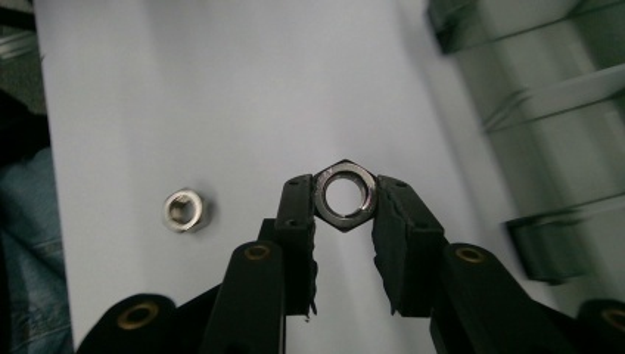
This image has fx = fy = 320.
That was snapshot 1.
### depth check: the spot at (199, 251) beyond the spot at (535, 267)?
yes

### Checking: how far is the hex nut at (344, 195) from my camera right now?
around 166 millimetres

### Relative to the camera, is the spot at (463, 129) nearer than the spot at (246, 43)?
yes

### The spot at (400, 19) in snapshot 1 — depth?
around 182 millimetres

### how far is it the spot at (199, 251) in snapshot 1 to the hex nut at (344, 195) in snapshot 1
around 82 millimetres

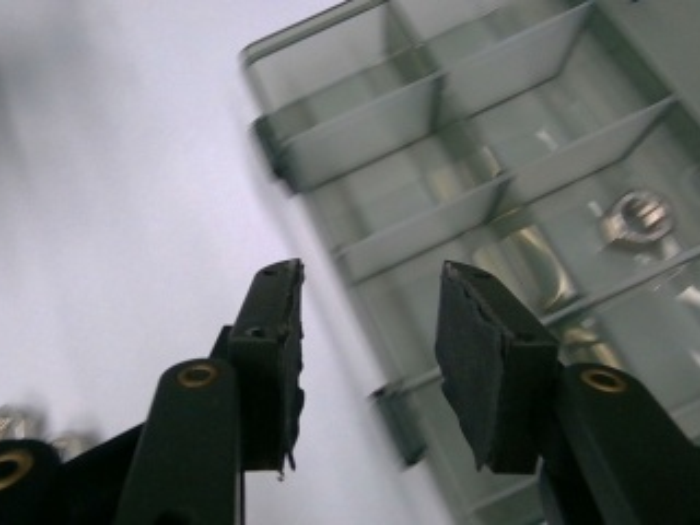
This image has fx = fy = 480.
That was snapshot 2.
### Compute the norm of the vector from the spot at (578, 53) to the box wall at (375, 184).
around 109 millimetres

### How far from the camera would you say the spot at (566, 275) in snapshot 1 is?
around 117 millimetres

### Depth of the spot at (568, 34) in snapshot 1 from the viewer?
around 166 millimetres

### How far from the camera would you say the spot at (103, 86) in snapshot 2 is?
around 248 millimetres

